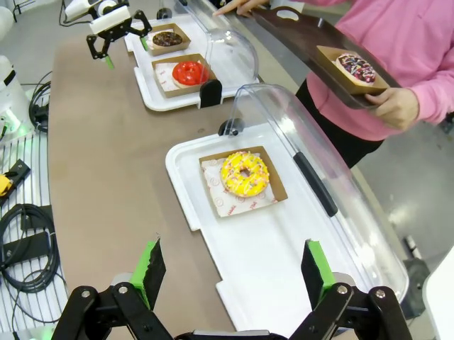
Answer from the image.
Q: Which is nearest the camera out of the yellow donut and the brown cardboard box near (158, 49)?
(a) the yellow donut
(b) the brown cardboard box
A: a
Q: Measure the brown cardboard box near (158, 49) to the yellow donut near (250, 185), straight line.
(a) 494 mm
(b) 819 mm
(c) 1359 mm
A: a
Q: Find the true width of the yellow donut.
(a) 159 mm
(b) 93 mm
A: b
